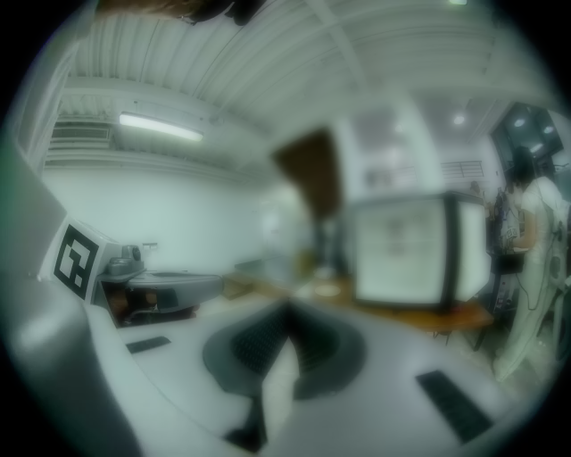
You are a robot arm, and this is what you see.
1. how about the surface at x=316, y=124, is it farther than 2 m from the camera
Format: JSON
{"result": true}
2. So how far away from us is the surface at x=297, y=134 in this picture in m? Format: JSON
{"result_m": 2.76}
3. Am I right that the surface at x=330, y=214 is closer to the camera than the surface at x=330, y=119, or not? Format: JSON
{"result": false}
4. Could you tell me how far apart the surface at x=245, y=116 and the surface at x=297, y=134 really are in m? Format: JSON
{"result_m": 1.29}
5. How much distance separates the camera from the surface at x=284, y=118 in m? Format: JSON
{"result_m": 2.61}
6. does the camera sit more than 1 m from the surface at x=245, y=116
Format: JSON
{"result": true}
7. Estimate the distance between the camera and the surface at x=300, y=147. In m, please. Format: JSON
{"result_m": 3.35}
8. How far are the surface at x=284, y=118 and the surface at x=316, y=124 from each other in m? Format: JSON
{"result_m": 0.79}
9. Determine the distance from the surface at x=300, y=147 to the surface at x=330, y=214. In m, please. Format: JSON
{"result_m": 2.80}
